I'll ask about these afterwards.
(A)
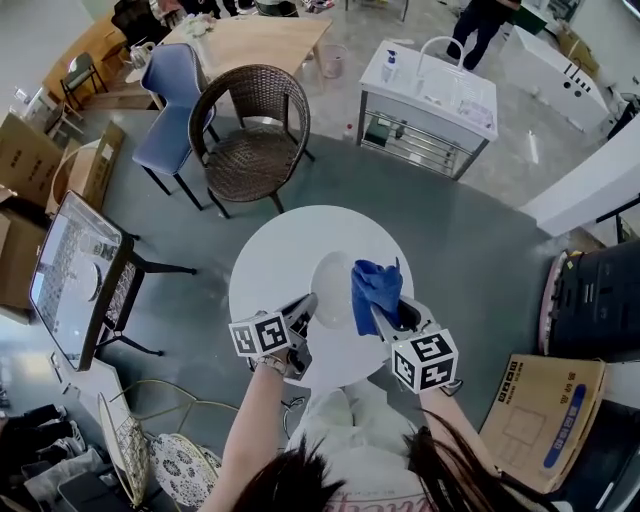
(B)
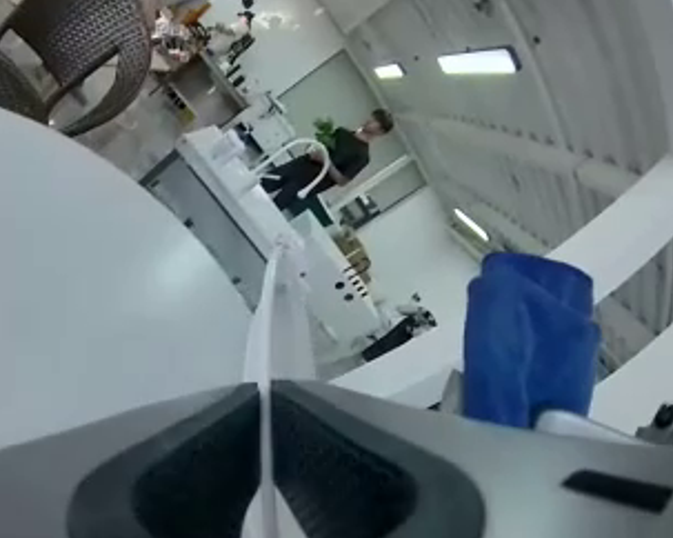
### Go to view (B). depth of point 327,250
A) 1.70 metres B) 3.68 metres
B

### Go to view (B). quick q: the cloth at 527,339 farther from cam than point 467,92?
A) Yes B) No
B

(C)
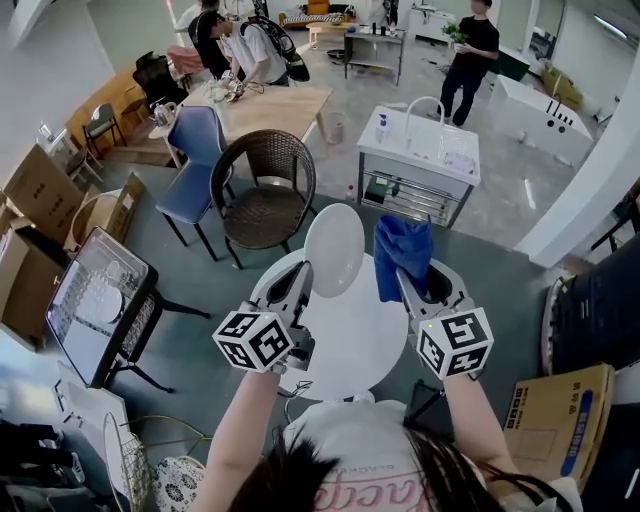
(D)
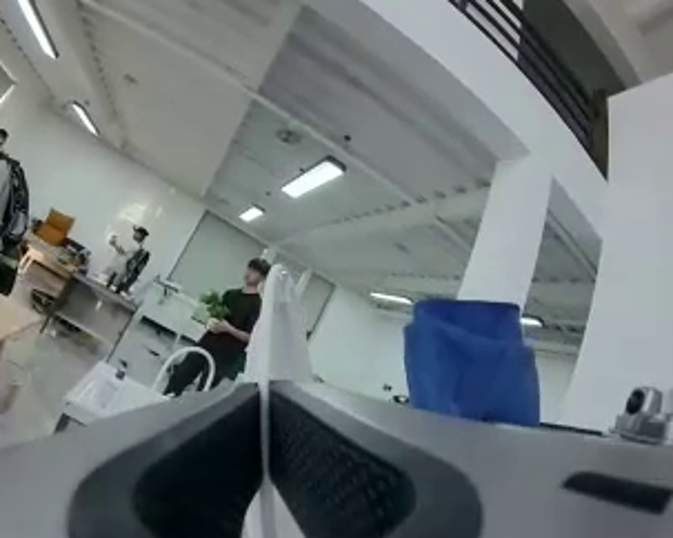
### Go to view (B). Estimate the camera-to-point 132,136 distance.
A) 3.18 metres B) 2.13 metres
B

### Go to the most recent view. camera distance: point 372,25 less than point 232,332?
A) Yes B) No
A

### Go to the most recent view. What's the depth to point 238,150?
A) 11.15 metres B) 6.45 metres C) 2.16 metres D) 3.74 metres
D

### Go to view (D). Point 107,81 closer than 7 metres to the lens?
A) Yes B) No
A

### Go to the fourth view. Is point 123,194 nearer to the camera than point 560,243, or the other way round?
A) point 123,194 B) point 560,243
B

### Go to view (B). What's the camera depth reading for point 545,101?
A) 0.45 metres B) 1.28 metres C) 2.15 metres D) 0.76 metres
C

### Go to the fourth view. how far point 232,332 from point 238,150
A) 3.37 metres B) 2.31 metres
B

